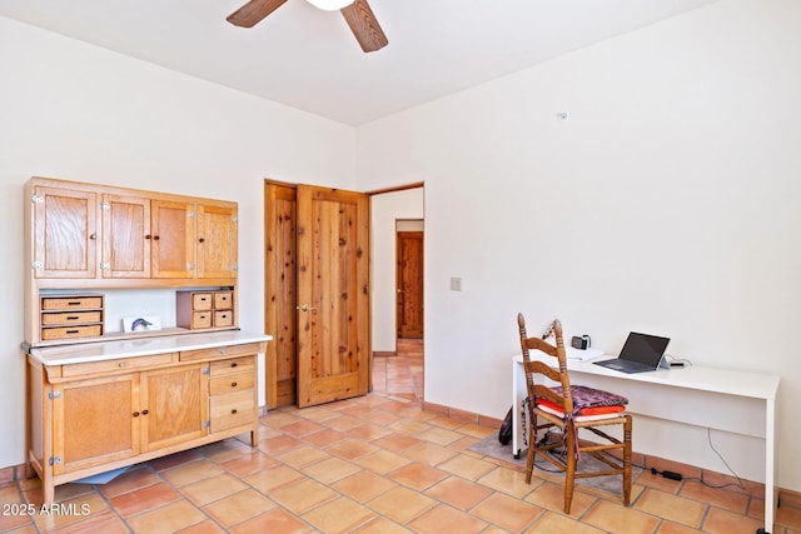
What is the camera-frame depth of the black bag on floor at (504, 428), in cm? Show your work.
Edge pixels: (509, 409), (508, 445)
True size across the line of sight ≈ 26.3 cm
Size in the image = √((509 - 508)² + (445 - 409)²) = 36 px
Focal length ≈ 460 px
Depth = focal length × true size / size in the image = 460 × 26.3 / 36 = 336.1 cm
